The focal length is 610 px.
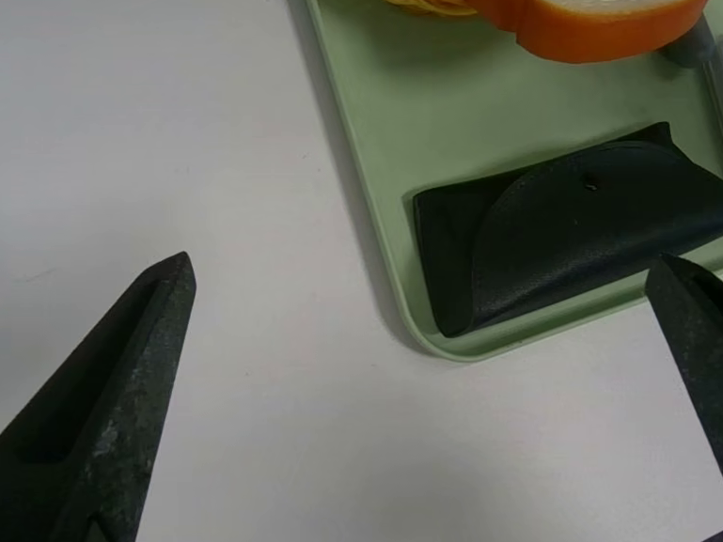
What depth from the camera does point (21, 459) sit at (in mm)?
73

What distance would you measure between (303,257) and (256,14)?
12.0cm

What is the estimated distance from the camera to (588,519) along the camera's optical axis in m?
0.313

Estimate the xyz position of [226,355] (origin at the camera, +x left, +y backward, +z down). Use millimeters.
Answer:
(62, -276, 39)

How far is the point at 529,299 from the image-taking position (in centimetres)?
27.5

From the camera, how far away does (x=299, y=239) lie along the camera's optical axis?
291mm

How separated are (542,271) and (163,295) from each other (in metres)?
0.208

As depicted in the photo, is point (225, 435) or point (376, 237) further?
point (376, 237)

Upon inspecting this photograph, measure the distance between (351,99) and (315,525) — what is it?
205 millimetres

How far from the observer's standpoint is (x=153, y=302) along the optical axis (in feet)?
0.332

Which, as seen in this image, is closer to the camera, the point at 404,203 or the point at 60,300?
the point at 60,300

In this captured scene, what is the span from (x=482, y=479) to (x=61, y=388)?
10.09 inches

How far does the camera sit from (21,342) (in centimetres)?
25.6

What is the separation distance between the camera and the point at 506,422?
307mm

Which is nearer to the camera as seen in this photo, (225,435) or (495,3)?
(495,3)

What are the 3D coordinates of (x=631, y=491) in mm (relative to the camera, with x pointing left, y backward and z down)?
(-146, -321, 119)

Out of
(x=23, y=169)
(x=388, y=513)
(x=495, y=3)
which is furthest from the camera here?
(x=388, y=513)

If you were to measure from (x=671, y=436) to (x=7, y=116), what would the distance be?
36.8 centimetres

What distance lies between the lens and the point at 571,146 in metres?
0.331

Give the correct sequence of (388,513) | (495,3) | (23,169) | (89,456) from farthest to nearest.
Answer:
(388,513)
(23,169)
(495,3)
(89,456)

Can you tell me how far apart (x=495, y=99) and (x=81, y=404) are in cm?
28.6

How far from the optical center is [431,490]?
293 mm

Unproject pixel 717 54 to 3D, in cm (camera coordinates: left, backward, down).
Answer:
(-20.6, -34.9, -12.5)
